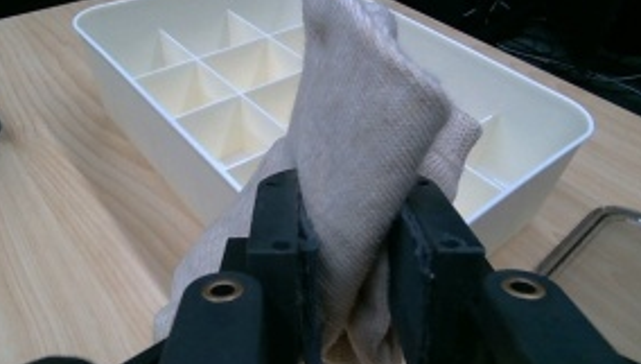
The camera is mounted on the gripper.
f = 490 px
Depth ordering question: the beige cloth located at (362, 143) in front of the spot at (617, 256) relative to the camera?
Yes.
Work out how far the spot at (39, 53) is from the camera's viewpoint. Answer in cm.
43.9 cm.
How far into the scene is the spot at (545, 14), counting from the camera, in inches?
71.2 in.
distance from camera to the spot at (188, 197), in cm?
29.3 cm.
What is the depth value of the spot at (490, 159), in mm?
338 mm.
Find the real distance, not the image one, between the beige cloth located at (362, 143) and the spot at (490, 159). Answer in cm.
27.3 cm.
